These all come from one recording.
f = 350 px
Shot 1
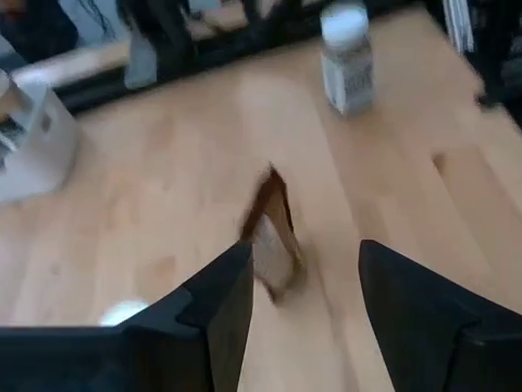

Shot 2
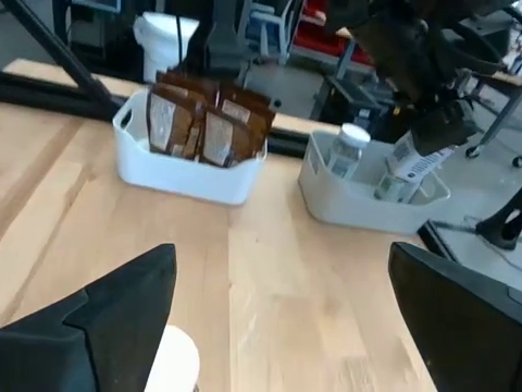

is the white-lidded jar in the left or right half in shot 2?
right
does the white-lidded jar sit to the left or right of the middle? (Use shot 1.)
right
